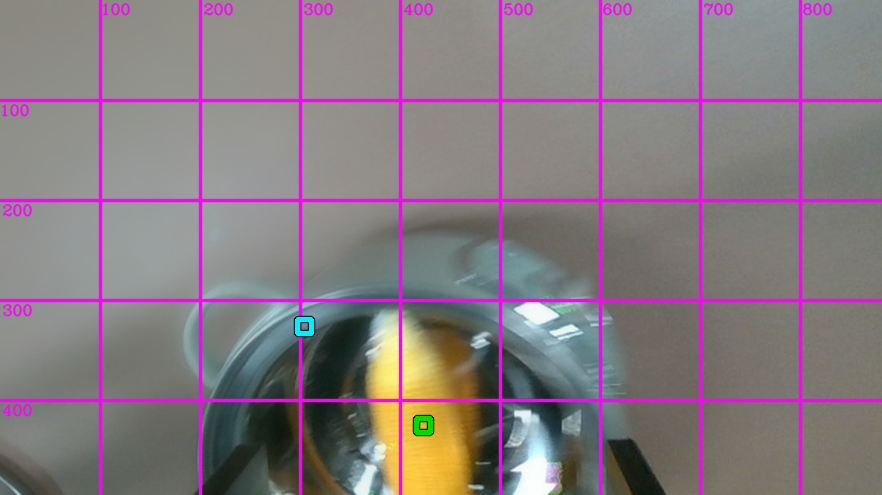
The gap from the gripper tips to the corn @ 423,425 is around 16.6 centimetres.
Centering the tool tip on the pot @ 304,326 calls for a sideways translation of 7.9 centimetres left.
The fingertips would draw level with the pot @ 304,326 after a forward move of 13.8 centimetres.
